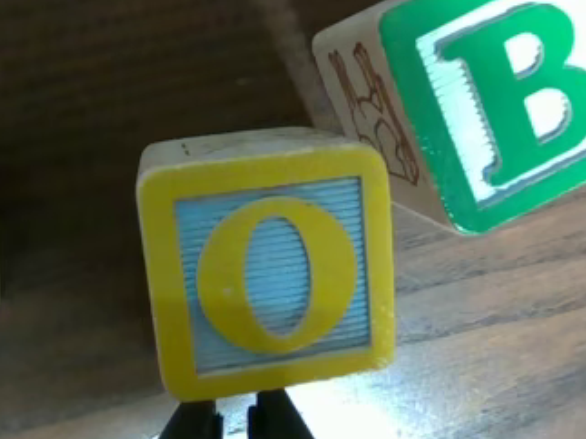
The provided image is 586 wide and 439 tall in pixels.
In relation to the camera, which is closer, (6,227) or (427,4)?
(427,4)

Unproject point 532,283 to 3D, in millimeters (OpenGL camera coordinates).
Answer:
(44, -12, -116)

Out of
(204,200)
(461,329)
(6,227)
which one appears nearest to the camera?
(204,200)

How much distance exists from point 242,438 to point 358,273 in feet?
0.17

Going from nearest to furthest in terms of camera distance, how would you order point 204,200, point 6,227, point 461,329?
point 204,200 → point 6,227 → point 461,329

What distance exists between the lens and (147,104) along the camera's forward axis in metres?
0.09

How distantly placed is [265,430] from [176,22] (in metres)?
0.06

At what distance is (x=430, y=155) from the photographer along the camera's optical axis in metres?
0.07

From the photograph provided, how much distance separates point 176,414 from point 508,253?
6.7 centimetres

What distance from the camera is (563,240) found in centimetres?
11.5

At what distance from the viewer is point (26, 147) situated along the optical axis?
0.09m

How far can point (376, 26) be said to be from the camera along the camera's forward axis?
6.9 centimetres

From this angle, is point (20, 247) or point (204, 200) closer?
point (204, 200)

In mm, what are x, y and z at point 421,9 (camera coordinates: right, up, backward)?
(15, 24, -69)

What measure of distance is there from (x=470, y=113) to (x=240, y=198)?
30 millimetres

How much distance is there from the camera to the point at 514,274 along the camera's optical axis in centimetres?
11.5

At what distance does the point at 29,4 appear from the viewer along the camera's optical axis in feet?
0.28

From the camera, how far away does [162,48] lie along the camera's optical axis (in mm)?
91

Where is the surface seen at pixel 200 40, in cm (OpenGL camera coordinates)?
(-1.5, 2.8, -9.2)

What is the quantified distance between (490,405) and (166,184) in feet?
0.28

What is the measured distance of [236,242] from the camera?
69 mm

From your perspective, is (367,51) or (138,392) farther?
(138,392)
